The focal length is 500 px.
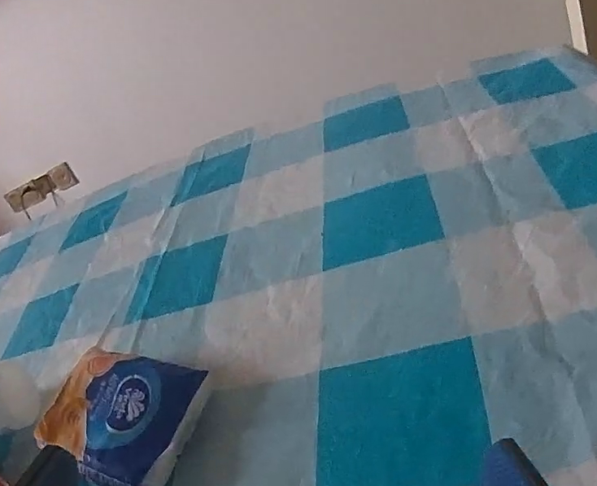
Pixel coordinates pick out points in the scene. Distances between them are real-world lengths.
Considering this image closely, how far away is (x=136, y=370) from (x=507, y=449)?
0.15 m

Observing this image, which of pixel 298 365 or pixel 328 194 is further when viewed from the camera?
pixel 328 194

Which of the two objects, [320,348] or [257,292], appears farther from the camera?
[257,292]

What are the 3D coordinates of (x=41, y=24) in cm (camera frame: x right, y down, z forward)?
(-74.8, -67.5, 125.7)

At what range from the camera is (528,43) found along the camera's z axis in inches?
46.86

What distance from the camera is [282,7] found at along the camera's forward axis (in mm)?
1216

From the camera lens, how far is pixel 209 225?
30.0cm

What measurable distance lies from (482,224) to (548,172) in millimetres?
48

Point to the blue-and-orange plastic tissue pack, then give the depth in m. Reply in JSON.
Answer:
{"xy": [127, 422], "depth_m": 0.174}

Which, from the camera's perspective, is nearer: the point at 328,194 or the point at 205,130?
the point at 328,194

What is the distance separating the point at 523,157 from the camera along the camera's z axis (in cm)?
23.6

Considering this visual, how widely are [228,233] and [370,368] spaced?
0.14 meters

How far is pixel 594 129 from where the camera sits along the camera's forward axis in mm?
231

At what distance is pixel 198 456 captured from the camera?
0.17 m

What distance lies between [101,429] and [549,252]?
191 millimetres

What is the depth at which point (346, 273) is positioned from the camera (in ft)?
0.72

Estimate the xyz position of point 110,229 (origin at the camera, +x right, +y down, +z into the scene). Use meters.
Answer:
(-0.140, -0.012, 0.357)

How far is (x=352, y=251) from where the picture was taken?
0.23 metres
